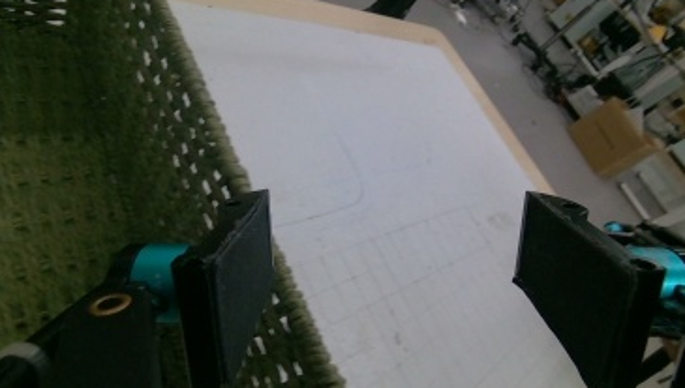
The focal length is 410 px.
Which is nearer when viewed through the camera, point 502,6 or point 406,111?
point 406,111

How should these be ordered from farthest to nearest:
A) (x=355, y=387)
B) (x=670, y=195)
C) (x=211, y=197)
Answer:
(x=670, y=195)
(x=355, y=387)
(x=211, y=197)

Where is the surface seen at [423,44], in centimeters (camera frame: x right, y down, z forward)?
(13.3, -24.7, 66.5)

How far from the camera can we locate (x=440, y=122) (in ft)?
1.765

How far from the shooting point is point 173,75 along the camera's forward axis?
0.588ft

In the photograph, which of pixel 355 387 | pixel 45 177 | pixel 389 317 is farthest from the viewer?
pixel 389 317

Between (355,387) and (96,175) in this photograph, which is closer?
(96,175)

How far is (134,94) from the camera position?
214 millimetres

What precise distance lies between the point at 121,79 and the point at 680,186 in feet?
14.653

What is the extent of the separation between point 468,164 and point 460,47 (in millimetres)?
2390

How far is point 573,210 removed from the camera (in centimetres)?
8.9

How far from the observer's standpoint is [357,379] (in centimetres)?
26.8

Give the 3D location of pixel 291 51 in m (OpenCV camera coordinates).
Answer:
(-0.053, -0.151, 0.432)

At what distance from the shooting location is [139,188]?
0.746 feet

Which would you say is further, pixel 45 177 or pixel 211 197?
pixel 45 177

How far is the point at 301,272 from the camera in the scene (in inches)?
11.47

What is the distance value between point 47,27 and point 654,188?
433.1 cm

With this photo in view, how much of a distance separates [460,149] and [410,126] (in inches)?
3.45

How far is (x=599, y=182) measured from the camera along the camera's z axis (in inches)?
110.46

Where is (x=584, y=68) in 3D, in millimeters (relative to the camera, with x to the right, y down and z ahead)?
(2139, -1110, 3508)

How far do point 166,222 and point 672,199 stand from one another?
14.293ft

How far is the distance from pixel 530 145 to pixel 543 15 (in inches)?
82.99

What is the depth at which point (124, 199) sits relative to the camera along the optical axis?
243 mm
